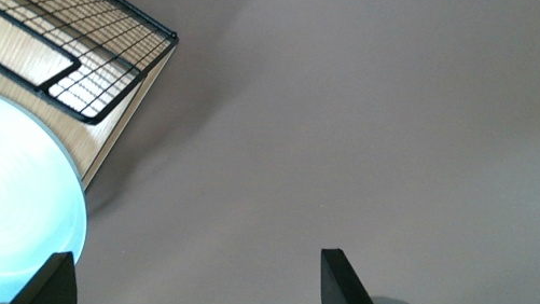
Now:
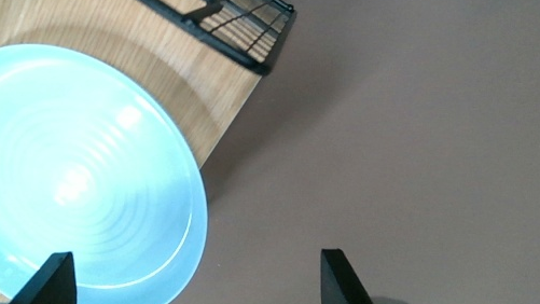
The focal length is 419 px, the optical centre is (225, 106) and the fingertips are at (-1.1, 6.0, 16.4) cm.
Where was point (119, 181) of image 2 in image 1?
[17, 188]
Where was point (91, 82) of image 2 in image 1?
out of view
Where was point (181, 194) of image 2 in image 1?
[68, 197]
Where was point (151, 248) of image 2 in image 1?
[46, 241]
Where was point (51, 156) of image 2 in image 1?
out of view
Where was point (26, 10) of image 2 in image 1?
out of view
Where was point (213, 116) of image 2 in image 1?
[92, 136]
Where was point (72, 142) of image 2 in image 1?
out of view
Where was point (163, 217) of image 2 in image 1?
[55, 215]
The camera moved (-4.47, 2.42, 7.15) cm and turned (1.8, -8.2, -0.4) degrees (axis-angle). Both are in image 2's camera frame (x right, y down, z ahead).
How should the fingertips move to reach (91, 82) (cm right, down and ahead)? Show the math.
Match in image 1: out of view, so can't triangulate
Depth ≈ 22.7 cm
Right of the camera = (x - centre x) · depth / focal length = (91 - 225) · 22.7 / 419 = -7.3 cm
Down from the camera = (y - centre y) · depth / focal length = (82 - 106) · 22.7 / 419 = -1.3 cm
Offset = (right, down, depth) - fingertips = (-7.3, -1.3, 22.7) - (-1.1, 6.0, 16.4) = (-6.2, -7.3, 6.3) cm
Between the fingers? no
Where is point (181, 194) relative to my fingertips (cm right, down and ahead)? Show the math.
Match in image 1: (68, 197)
Lens distortion: small
Corrected for the turn = (68, 197) rotated by (-1.8, 8.2, 0.4) degrees = (132, 206)
Disparity in x = 132 - 181 = -49 px
Pixels from centre = 132 - 225 = -93 px
Depth = (focal length · move right - pixels from centre · move ahead) / disparity = (419 · (-4.47) - (-93) · 7.15) / (-49) = (-1872.93 - (-664.95)) / (-49) = -1207.98 / (-49) = 24.7 cm
Right of the camera = (x - centre x) · depth / focal length = (181 - 225) · 24.7 / 419 = -2.6 cm
Down from the camera = (y - centre y) · depth / focal length = (194 - 106) · 24.7 / 419 = 5.2 cm
Offset = (right, down, depth) - fingertips = (-2.6, 5.2, 24.7) - (-1.1, 6.0, 16.4) = (-1.5, -0.8, 8.3) cm
Between the fingers? no
